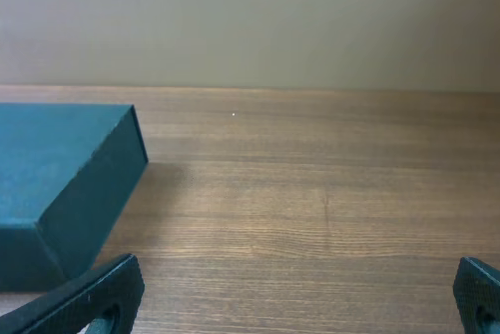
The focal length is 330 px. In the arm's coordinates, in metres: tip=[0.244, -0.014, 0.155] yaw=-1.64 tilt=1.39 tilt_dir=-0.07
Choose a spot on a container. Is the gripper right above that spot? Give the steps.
Container: at (47, 169)
Where the gripper would land: below the picture
Error right in the picture ≈ -0.206 m
Error up in the picture ≈ 0.150 m
Picture right, in the arm's axes = (cos(yaw), sin(yaw)) = (cos(-1.64), sin(-1.64)) = (-0.069, -0.998)
Picture up, in the arm's axes = (-sin(yaw), cos(yaw)) = (0.998, -0.069)
Move = error right * picture right + error up * picture up = -0.206 * (-0.069, -0.998) + 0.150 * (0.998, -0.069) = (0.164, 0.195) m
Goal = tip + move = (0.244, -0.014) + (0.164, 0.195) = (0.408, 0.181) m
Distance to move = sqrt(0.164^2 + 0.195^2) = 0.255 m
Lined up (within 0.02 m)? 0.255 >= 0.02, so no
